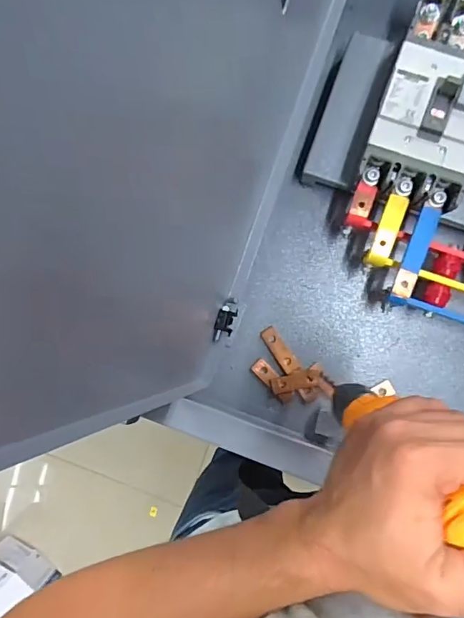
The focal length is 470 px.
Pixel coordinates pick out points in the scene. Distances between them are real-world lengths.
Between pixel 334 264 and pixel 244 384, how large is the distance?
0.600 feet

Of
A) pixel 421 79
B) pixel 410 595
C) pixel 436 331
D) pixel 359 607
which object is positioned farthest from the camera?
pixel 436 331

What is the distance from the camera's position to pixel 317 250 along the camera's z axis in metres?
0.57

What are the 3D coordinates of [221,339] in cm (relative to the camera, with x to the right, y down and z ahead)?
(-1.1, 3.0, 47.5)

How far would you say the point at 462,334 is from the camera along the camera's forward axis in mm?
560

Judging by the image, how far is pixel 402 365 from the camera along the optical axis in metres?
0.57

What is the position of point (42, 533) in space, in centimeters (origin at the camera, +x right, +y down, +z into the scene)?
(-55.7, 66.0, 137.8)

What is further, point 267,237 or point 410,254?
point 267,237

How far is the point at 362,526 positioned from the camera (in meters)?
0.24

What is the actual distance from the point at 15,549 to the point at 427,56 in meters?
1.46

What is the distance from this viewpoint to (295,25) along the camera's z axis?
531mm

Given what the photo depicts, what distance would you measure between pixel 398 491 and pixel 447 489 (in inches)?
0.92

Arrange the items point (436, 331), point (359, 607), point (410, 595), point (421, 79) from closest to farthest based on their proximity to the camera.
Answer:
point (410, 595), point (359, 607), point (421, 79), point (436, 331)

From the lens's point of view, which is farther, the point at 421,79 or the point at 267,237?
the point at 267,237

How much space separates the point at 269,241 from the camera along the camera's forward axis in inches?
22.50

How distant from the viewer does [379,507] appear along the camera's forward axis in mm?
232

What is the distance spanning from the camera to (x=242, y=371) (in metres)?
0.58

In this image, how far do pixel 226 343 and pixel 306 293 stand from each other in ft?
0.49

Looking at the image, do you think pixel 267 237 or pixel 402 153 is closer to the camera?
pixel 402 153

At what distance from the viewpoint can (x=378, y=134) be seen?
45.4 cm

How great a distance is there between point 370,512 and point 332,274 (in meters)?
0.37

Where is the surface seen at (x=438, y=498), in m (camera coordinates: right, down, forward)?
(0.099, 0.091, 0.225)
